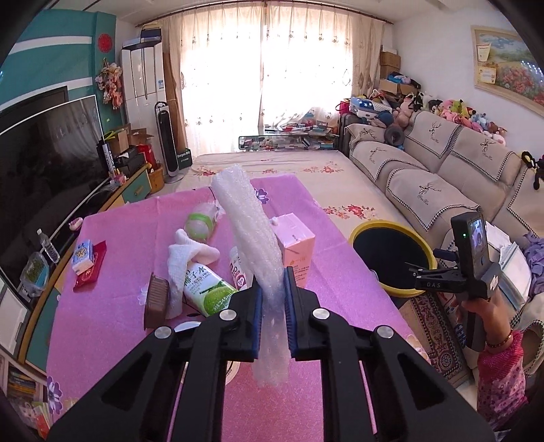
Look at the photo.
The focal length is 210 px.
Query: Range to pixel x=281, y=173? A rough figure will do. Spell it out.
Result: Six feet.
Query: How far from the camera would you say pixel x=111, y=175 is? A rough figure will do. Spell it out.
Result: Five feet.
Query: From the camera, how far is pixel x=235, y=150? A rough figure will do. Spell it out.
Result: Eight feet.
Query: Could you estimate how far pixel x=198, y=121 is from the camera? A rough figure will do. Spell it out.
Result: Eight feet.
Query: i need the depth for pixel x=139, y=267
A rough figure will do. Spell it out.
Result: One foot.
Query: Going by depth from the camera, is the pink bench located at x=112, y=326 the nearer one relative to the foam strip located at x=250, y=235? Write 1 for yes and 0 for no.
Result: 0
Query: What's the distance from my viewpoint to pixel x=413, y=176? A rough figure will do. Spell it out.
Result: Four feet.
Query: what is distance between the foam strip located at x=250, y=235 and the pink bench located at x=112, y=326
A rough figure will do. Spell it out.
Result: One foot.
